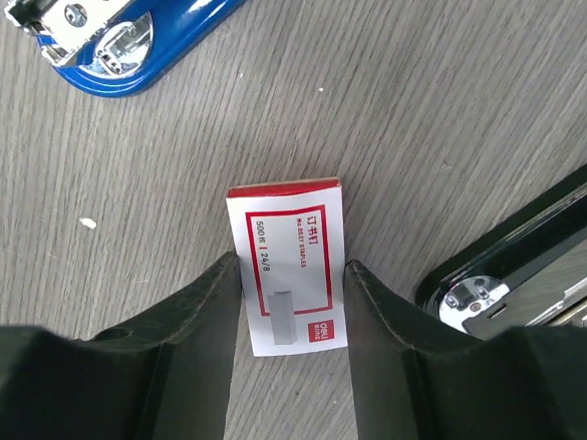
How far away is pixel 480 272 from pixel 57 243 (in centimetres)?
15.9

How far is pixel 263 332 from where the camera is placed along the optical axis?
0.491ft

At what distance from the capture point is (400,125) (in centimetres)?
13.1

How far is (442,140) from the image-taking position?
0.133 m

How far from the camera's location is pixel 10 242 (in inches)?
5.77

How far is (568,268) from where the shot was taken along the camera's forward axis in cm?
13.8

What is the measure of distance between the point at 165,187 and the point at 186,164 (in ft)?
0.038

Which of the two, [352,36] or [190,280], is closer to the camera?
[352,36]

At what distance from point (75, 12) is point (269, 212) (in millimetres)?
73

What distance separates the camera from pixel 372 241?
0.149m

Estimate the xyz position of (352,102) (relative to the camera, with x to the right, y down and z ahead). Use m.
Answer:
(0.019, -0.038, 0.128)

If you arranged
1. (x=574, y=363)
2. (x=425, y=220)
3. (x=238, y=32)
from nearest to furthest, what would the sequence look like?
1. (x=574, y=363)
2. (x=238, y=32)
3. (x=425, y=220)

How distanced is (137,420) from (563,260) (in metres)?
0.147

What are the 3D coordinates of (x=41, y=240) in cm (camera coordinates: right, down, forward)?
(-9.4, 0.7, 14.7)

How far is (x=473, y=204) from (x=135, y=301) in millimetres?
136

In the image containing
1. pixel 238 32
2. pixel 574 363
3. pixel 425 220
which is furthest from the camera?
pixel 425 220

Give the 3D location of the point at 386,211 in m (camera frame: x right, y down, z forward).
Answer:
(0.034, -0.003, 0.144)

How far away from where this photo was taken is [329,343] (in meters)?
0.153

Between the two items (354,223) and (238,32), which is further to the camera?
(354,223)

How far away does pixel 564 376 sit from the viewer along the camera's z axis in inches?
1.23

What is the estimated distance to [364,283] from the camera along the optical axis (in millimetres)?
113

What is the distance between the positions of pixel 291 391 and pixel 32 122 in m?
0.149

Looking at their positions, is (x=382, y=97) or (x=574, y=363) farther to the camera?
(x=382, y=97)
